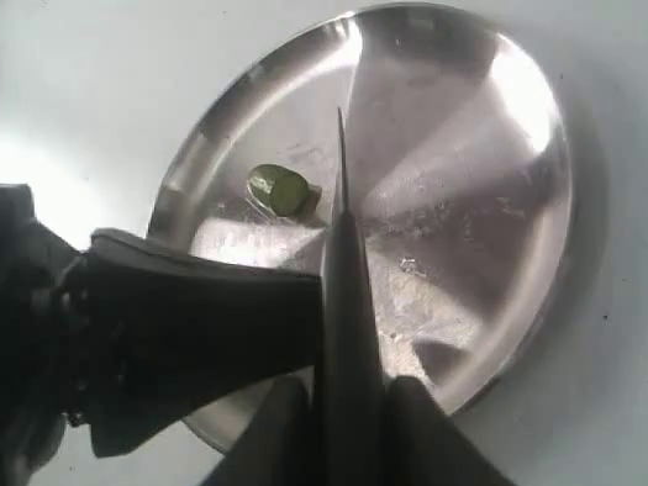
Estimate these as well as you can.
Do you know how wide the small green vegetable at pixel (x=280, y=190) is, in cm?
Answer:
~2.5 cm
wondering how long the small green vegetable at pixel (x=280, y=190) is
[cm]
Answer:
~3.5 cm
The plate at pixel (x=484, y=185) or the small green vegetable at pixel (x=280, y=190): which one is farther away from the camera?
Answer:
the small green vegetable
